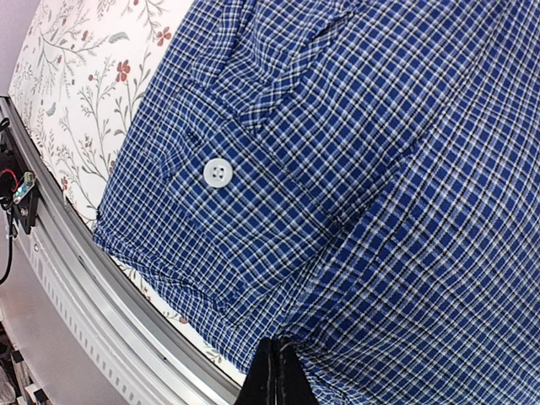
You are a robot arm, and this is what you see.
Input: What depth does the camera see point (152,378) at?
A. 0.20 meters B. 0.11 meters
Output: A
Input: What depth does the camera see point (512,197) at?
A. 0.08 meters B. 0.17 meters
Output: A
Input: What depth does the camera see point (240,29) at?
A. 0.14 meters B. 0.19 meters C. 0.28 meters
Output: A
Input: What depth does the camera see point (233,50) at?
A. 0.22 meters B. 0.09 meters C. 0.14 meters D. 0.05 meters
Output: C
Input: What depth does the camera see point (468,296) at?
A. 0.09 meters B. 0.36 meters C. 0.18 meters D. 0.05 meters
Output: A
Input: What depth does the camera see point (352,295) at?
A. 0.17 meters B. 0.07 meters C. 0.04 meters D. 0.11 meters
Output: D
